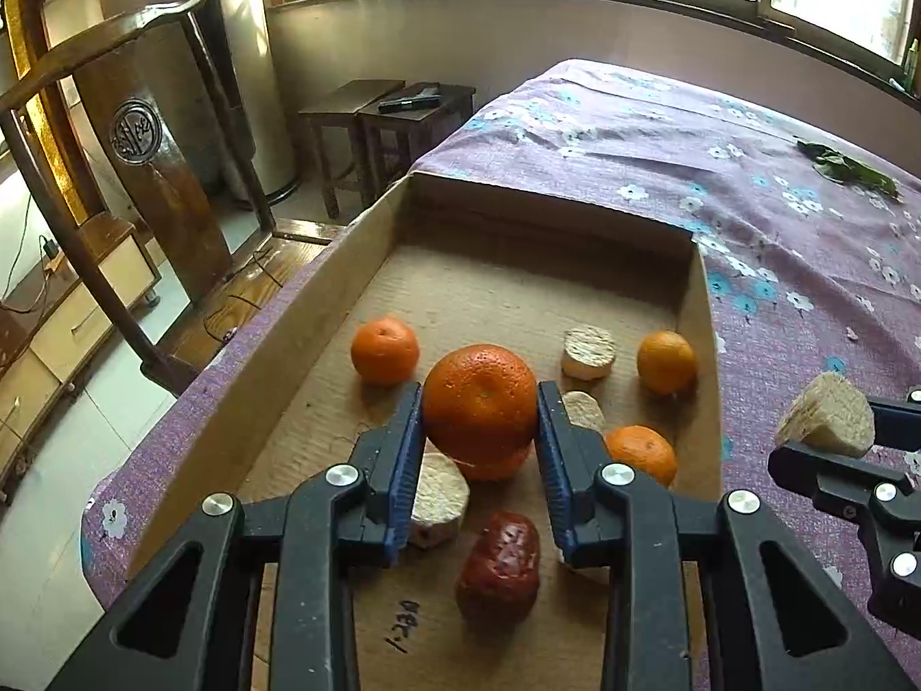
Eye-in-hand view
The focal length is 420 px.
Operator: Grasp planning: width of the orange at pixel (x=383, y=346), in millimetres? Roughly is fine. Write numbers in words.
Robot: thirty-three millimetres
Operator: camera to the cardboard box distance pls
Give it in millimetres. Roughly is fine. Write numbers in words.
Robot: two hundred seventy-four millimetres
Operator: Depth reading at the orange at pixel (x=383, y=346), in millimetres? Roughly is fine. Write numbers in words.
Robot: one hundred ninety-three millimetres
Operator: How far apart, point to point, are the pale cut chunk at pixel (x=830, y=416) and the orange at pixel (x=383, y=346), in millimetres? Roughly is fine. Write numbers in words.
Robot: one hundred eighty-seven millimetres
